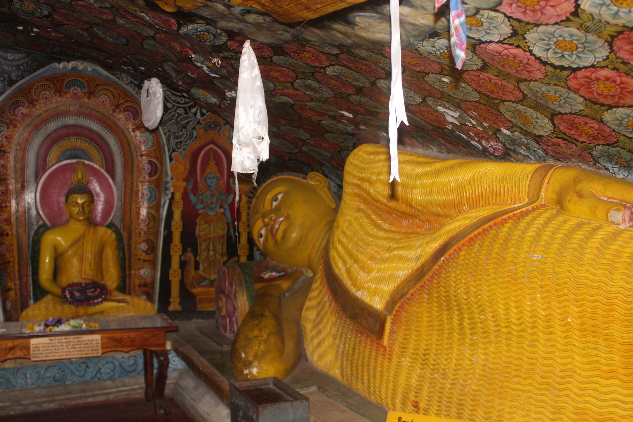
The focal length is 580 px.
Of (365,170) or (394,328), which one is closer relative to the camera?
(394,328)

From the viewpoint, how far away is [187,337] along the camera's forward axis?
4.46 meters

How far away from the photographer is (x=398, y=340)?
255 centimetres

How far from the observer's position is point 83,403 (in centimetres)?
431

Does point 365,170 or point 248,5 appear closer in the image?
point 248,5

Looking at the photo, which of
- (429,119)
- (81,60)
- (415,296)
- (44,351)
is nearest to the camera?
(415,296)

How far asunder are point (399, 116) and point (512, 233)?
0.73 m

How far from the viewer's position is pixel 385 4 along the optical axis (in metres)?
2.12

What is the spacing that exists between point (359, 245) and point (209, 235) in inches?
96.3

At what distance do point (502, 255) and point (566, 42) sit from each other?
30.2 inches

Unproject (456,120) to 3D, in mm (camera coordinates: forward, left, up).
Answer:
(2844, -688, 444)

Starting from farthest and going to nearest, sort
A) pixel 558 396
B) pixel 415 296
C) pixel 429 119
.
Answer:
1. pixel 429 119
2. pixel 415 296
3. pixel 558 396

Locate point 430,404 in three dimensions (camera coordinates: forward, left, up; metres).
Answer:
(2.35, -0.46, -0.79)

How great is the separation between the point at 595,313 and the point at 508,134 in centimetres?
109

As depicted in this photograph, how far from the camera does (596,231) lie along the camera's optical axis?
6.31 ft

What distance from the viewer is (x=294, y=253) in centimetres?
378

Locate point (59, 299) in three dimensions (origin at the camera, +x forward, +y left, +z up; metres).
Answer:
(4.56, 2.02, -0.70)

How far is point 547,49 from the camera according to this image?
189 cm

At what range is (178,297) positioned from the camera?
199 inches

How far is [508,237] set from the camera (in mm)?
2143

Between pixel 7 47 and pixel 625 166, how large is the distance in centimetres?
425

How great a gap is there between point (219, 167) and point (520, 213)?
11.3 ft
